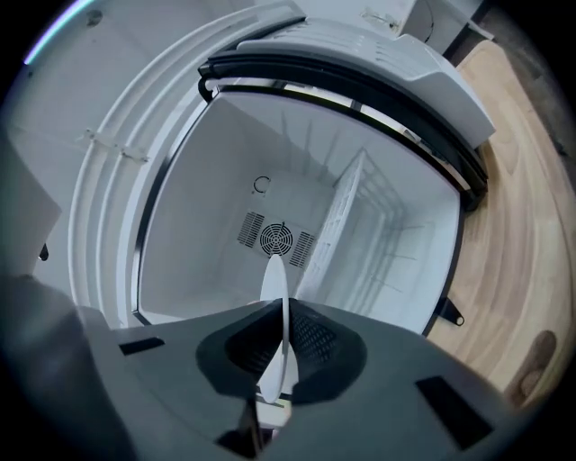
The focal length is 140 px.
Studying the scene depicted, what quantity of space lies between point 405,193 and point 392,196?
30 millimetres

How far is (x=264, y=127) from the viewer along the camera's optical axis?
0.194m

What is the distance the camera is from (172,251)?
18.9 centimetres

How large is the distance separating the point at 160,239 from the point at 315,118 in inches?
10.93

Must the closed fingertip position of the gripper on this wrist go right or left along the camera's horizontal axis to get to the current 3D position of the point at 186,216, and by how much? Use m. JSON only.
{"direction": "left", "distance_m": 0.164}

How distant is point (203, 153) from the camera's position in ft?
0.579

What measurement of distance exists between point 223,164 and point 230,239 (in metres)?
0.189

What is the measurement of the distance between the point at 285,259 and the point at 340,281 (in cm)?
15.4

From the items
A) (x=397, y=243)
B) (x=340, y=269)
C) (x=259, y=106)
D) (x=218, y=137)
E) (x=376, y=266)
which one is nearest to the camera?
(x=259, y=106)

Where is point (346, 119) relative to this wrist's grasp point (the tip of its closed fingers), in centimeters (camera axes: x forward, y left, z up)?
(2.4, -7.9, 19.0)

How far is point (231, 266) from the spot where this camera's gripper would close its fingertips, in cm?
27.6

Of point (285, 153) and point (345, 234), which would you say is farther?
point (345, 234)

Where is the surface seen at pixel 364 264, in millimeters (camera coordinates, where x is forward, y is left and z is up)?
(323, -201, -84)

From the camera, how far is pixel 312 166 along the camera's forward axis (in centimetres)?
25.9

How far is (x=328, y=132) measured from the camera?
0.529ft

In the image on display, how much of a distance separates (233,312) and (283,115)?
0.767 feet

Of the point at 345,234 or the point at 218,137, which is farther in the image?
the point at 345,234

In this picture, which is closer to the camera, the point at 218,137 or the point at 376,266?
the point at 218,137

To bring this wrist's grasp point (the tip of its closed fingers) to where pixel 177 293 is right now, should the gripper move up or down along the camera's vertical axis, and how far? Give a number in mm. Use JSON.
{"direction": "down", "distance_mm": 67}

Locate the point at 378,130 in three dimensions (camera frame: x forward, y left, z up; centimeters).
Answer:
(12.7, -11.2, 12.6)

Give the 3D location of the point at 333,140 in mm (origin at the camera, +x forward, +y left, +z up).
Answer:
(173, -67, 133)

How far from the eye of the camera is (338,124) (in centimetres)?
14.2

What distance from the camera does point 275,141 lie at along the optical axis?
224 mm

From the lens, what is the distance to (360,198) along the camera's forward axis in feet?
0.969

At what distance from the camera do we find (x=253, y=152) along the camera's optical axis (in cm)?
29.0

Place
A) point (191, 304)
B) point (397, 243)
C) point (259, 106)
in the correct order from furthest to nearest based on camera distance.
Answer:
point (397, 243) > point (191, 304) > point (259, 106)

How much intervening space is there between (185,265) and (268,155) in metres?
0.292
